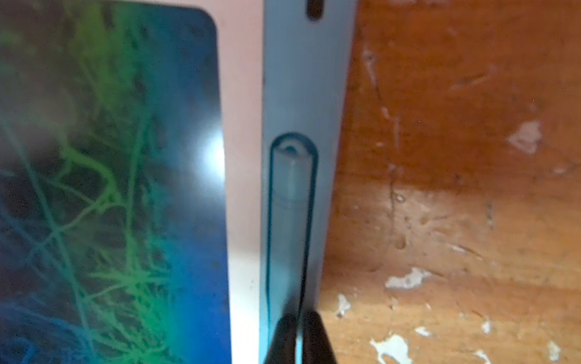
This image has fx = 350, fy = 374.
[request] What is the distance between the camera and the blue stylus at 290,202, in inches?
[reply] around 3.2 inches
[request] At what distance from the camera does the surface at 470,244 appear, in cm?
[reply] around 8.6 centimeters
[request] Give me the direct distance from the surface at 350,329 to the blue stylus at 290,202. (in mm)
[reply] around 50 millimeters
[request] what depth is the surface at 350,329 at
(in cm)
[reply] around 11.0 centimeters
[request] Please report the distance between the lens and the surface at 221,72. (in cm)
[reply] around 6.7 centimeters
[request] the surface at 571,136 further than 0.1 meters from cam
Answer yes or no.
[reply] no
